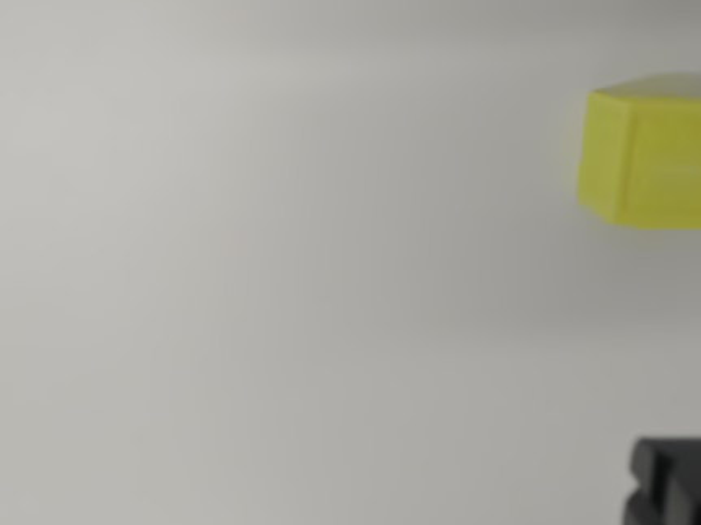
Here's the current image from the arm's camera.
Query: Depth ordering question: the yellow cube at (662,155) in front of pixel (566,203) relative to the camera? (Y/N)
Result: Y
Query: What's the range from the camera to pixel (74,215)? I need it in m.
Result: 0.422 meters
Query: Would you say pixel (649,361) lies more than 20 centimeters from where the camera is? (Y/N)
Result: Y
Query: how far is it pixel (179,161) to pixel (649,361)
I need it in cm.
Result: 27.0 centimeters
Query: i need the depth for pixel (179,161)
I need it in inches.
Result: 16.3 inches
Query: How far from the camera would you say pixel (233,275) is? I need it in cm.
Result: 43.3 centimeters
